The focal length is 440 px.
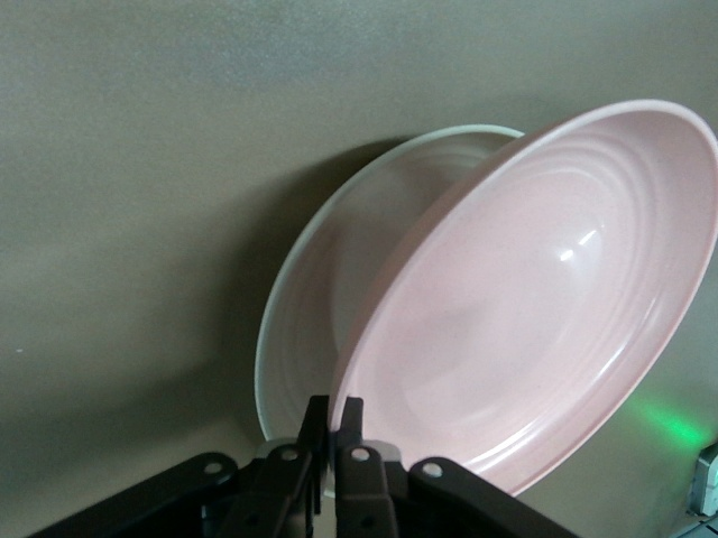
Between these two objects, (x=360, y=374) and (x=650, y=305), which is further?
(x=650, y=305)

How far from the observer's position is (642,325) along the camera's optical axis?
230mm

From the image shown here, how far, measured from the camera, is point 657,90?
0.850 feet

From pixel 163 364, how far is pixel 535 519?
14.2 cm

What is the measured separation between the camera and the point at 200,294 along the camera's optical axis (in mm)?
170

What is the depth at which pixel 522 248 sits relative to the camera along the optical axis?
0.187 metres

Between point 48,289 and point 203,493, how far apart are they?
0.300 ft

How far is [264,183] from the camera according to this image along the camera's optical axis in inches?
6.55

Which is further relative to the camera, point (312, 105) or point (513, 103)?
point (513, 103)

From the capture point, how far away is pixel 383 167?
18.4cm

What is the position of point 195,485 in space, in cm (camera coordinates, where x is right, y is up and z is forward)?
(-4.0, -5.2, 10.5)

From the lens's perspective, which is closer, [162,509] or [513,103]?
[162,509]

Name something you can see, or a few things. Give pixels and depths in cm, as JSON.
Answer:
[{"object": "beige plate", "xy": [300, 327], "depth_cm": 19.0}]

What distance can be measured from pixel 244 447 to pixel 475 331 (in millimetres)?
122

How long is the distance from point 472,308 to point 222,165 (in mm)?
119

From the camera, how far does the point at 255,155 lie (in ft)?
0.528

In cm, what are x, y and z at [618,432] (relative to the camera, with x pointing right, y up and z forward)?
(25.0, -15.5, 42.1)

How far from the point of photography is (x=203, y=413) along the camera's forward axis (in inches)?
7.42
